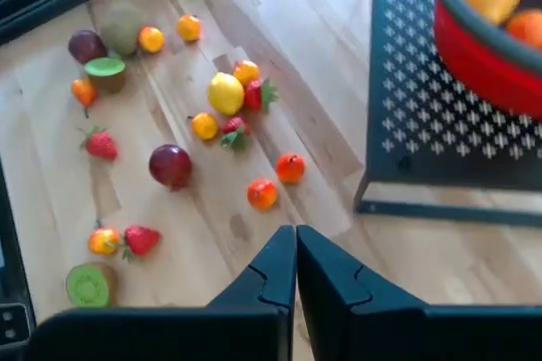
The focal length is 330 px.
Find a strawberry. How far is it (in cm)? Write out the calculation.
Location: (260, 95)
Endpoints: (248, 107), (271, 84)
Apparent size = √((271 - 248)² + (107 - 84)²) = 33 px
Actual size ≈ 3.7 cm
Depth = focal length · actual size / apparent size = 330 · 3.7 / 33 = 37.0 cm
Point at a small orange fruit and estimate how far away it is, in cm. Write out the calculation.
Location: (263, 190)
Endpoints: (262, 178), (262, 210)
Apparent size = 210 - 178 = 32 px
Actual size ≈ 3.3 cm
Depth = focal length · actual size / apparent size = 330 · 3.3 / 32 = 34.0 cm
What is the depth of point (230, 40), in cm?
44.3
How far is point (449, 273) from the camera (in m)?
0.315
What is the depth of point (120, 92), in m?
0.443
